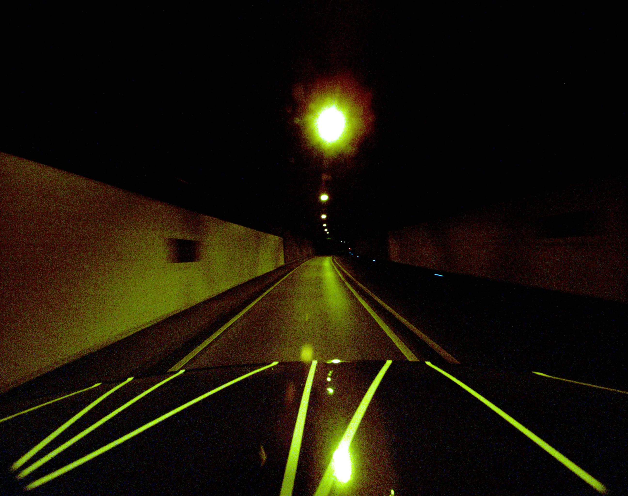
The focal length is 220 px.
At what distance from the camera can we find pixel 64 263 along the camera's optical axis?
2.99m

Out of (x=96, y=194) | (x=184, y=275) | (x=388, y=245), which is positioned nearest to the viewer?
(x=96, y=194)

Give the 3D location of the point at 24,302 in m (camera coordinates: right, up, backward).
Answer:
(-3.36, -0.60, -2.55)

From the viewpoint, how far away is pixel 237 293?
810 cm

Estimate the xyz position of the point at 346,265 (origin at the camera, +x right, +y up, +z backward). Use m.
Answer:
(2.86, -1.41, -20.46)

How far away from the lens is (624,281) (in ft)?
14.6

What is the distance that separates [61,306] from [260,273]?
31.7 ft

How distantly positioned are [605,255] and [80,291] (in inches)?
382

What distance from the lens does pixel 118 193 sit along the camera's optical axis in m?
3.89

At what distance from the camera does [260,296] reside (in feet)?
26.8

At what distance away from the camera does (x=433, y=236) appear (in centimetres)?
1172

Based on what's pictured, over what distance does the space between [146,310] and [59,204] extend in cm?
224

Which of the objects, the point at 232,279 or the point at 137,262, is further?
the point at 232,279

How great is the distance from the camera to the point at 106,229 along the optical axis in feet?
11.9

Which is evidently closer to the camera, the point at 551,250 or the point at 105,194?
the point at 105,194

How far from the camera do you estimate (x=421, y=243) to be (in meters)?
13.2

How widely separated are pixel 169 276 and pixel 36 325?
2.43 m

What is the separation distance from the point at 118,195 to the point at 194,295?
3.04m

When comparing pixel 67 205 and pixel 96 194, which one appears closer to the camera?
pixel 67 205

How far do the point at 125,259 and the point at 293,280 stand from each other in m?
8.45

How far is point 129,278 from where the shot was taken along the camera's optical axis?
3982 millimetres

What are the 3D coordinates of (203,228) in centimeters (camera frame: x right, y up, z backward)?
(-340, 65, -669)

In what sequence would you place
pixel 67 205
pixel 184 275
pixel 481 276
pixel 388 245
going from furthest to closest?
1. pixel 388 245
2. pixel 481 276
3. pixel 184 275
4. pixel 67 205
